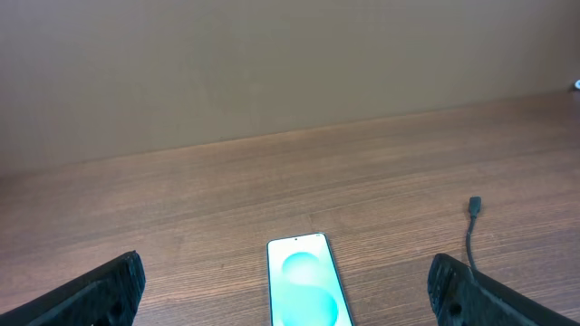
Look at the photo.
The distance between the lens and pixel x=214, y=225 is 15.3 inches.
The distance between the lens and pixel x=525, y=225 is 13.1 inches.
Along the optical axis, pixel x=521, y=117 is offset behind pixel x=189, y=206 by 6.3 inches.
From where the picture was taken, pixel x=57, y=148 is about 22.5 inches away.
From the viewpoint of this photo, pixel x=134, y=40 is 19.9 inches away.
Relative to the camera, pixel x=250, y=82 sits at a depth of 22.5 inches.
